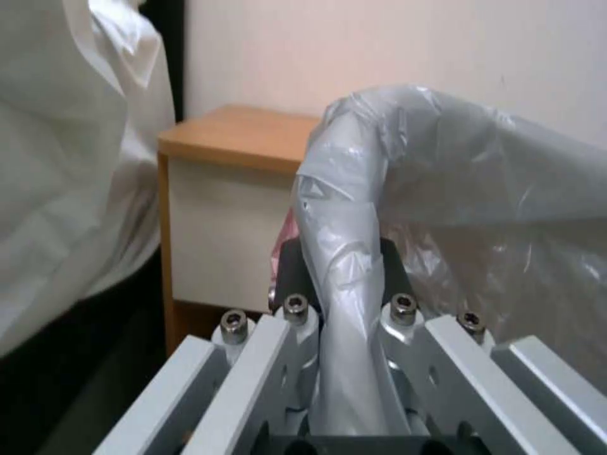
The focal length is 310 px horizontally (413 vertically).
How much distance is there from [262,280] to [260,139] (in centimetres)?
13.2

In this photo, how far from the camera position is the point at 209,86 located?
0.635m

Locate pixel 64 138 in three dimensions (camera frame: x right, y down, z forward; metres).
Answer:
(-0.160, -0.045, 0.204)

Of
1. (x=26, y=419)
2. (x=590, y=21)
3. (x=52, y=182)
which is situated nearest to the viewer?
(x=52, y=182)

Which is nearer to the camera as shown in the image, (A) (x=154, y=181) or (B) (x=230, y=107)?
(A) (x=154, y=181)

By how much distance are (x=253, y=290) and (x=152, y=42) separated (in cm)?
29.3

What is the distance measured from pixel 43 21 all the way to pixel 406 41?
598 millimetres

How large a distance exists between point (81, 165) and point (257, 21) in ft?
1.557

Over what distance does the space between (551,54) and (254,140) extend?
62.1cm

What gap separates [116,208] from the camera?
0.371m

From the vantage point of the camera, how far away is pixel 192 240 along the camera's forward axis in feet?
1.228

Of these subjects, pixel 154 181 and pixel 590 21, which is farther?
pixel 590 21

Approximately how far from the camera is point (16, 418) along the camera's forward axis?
0.285 m

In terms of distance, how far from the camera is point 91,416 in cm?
44.0

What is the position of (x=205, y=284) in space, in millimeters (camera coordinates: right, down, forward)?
(-125, 53, 391)

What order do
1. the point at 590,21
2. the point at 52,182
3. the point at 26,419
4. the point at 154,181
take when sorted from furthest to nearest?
the point at 590,21 → the point at 154,181 → the point at 26,419 → the point at 52,182

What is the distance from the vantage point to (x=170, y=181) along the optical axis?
1.161ft

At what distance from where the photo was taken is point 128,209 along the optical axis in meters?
0.396

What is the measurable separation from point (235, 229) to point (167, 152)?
0.098 metres

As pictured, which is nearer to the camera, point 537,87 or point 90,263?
point 90,263

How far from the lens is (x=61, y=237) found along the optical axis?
0.213m

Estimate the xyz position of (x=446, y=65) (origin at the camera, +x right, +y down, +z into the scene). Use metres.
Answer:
(0.284, -0.244, 0.616)

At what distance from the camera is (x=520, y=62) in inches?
24.06
